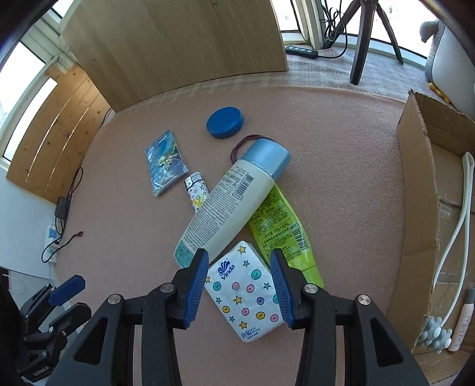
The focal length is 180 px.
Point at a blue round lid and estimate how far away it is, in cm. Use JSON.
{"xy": [225, 121], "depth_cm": 21.8}
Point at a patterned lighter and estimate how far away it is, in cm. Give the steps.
Pixel: (195, 193)
Edges: (188, 195), (207, 187)
Apparent size = √((207 − 188)² + (195 − 187)²) = 21 px
Actual size ≈ 2.4 cm
Depth = focal length × actual size / apparent size = 180 × 2.4 / 21 = 20.6 cm
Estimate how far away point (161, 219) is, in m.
0.218
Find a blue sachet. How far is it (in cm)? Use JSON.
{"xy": [165, 163], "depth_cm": 23.8}
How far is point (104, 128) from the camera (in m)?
0.448
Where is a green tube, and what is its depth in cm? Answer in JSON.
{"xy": [282, 225], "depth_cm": 15.3}
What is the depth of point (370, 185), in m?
0.144
